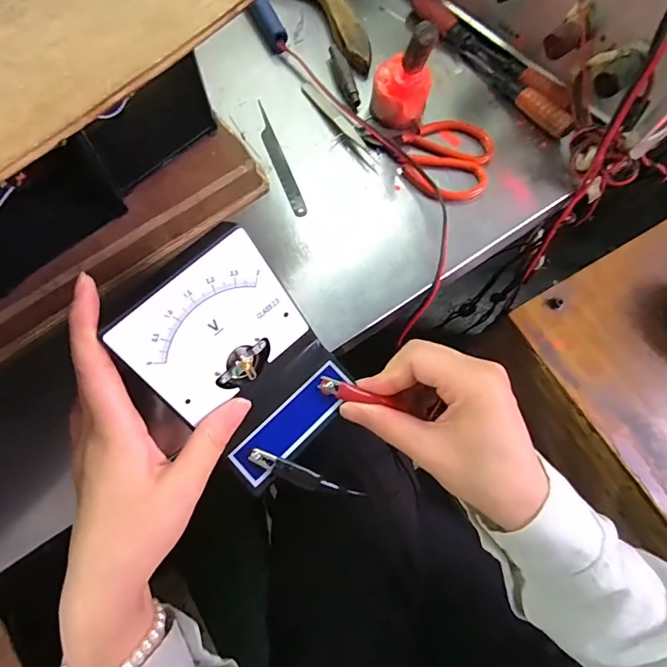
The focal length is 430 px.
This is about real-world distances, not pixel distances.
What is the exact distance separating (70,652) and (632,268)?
22.63 inches

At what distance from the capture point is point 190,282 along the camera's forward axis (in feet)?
0.74

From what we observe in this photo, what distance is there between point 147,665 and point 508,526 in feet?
0.68

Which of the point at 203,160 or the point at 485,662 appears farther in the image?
the point at 485,662

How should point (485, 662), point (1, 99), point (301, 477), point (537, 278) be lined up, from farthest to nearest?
1. point (537, 278)
2. point (485, 662)
3. point (301, 477)
4. point (1, 99)

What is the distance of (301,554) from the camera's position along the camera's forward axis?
438mm

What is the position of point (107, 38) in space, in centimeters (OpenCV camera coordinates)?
(-10.8, -14.0, 19.8)

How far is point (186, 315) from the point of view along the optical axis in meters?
0.23

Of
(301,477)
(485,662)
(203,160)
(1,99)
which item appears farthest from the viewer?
(485,662)

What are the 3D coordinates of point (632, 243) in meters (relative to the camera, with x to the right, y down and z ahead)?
(0.330, -0.100, 0.494)

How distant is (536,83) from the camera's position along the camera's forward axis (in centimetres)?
38.2

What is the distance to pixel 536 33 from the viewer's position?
0.38 m

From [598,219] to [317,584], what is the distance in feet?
3.64

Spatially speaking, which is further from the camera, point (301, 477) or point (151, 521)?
point (301, 477)

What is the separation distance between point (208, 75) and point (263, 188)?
14.2cm

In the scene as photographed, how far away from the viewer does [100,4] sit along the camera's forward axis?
8.01 inches

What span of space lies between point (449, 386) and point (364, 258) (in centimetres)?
13.1

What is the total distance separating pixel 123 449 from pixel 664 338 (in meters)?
0.51

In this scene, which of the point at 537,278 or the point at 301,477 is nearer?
the point at 301,477

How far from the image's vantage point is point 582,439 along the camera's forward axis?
443 millimetres

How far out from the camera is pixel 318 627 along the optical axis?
41.8 centimetres

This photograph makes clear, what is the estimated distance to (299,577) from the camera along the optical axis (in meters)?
0.43

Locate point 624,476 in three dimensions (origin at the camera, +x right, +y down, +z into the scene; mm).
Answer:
(270, 133, 418)
